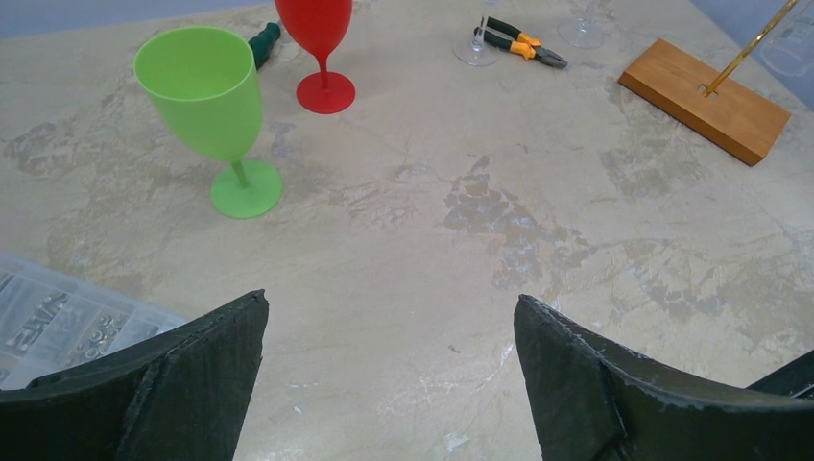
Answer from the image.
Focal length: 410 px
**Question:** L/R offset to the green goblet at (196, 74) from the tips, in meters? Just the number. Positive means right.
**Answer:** -0.175

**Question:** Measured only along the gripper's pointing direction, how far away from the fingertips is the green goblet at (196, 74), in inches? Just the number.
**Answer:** 9.9

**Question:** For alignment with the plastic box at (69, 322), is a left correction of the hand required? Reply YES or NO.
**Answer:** YES

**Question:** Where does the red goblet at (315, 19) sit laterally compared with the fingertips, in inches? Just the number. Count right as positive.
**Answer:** -3.4

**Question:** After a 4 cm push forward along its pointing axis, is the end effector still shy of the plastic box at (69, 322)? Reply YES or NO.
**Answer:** YES

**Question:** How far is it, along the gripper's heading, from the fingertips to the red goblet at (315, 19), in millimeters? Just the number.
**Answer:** 344

